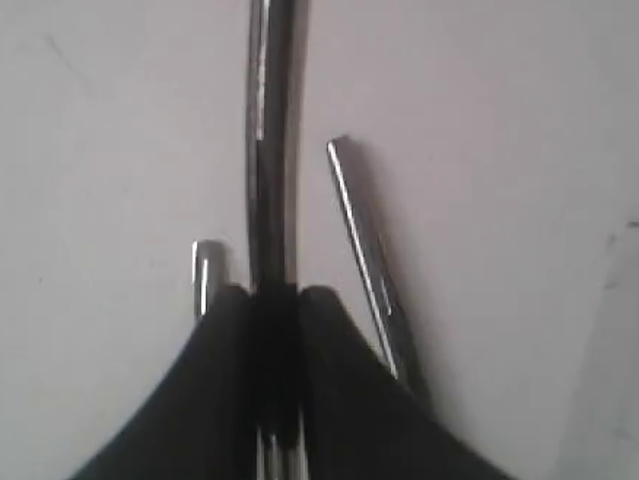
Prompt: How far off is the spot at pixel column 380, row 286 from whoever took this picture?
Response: The camera is 9.9 inches from the spot at pixel column 380, row 286.

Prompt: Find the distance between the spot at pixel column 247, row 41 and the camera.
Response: About 10.9 inches from the camera.

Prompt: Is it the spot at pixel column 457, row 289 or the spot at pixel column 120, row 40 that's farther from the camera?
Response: The farther one is the spot at pixel column 120, row 40.

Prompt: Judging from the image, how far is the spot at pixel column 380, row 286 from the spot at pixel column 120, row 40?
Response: Close to 5.8 inches.

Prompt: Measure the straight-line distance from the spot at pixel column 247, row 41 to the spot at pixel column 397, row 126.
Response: Just about 2.7 inches.

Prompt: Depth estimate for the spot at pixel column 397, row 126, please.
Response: It's 10.3 inches away.

